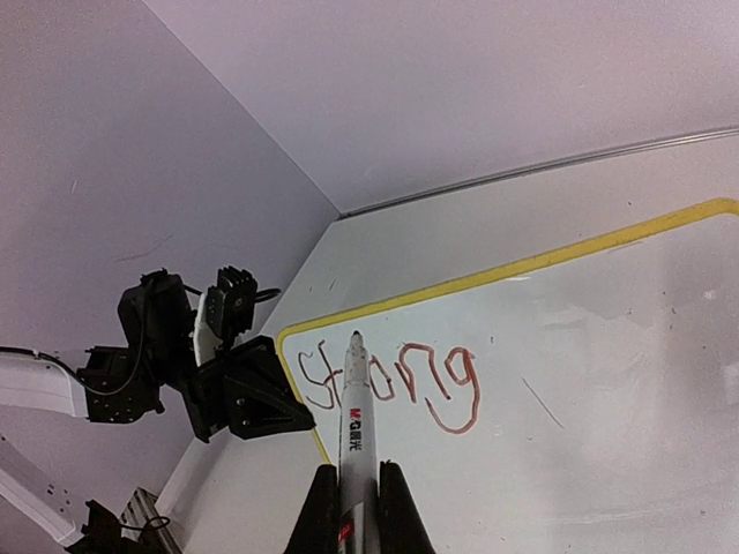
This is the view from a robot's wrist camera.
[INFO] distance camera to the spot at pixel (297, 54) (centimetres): 62
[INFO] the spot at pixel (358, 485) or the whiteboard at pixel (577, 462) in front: spot at pixel (358, 485)
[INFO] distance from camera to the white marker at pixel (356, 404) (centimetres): 12
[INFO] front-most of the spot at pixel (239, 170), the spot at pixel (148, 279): spot at pixel (148, 279)
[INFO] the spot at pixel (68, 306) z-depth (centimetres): 55
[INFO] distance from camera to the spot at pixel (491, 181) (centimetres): 65
